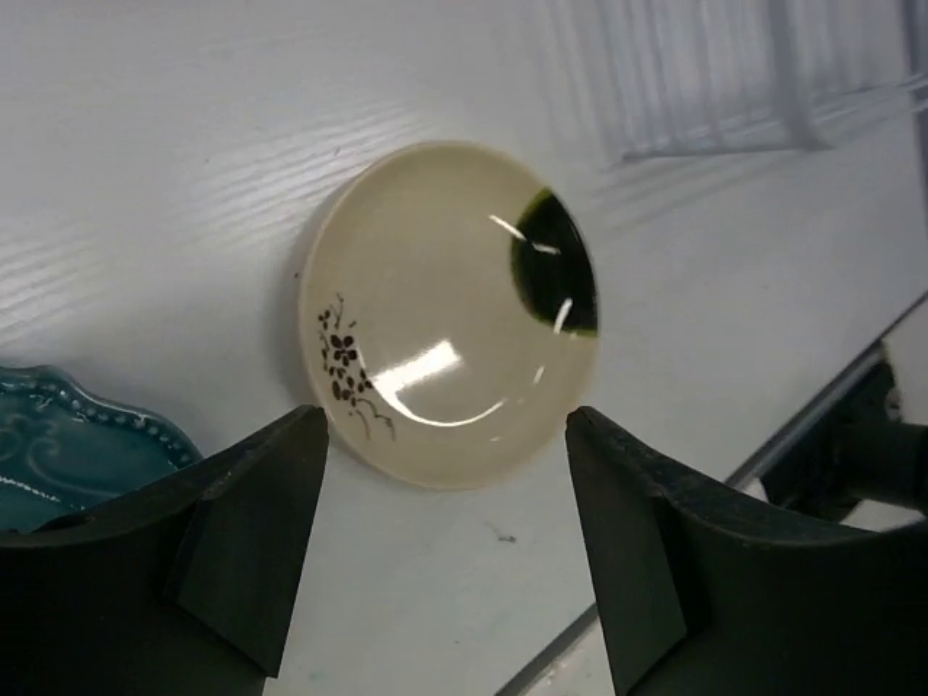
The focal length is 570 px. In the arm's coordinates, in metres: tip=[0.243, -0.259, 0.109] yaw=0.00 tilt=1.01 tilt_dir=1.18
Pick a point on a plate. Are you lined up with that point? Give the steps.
Plate: pixel (450, 319)
Spot straight below the gripper: (337, 399)
Error right in the image ≈ 0.056 m
Error up in the image ≈ 0.034 m
Image right, in the arm's axes = (cos(yaw), sin(yaw)) = (cos(0.00), sin(0.00)) = (1.000, 0.000)
Image up, in the arm's axes = (-sin(yaw), cos(yaw)) = (0.000, 1.000)
Move = error right · image right + error up · image up = 0.056 · (1.000, 0.000) + 0.034 · (0.000, 1.000) = (0.056, 0.034) m
Goal = tip + move = (0.243, -0.259) + (0.056, 0.034) = (0.299, -0.225) m
Length of the move = √(0.056² + 0.034²) = 0.066 m
Lined up (within 0.02 m)? 0.066 ≥ 0.02, so no
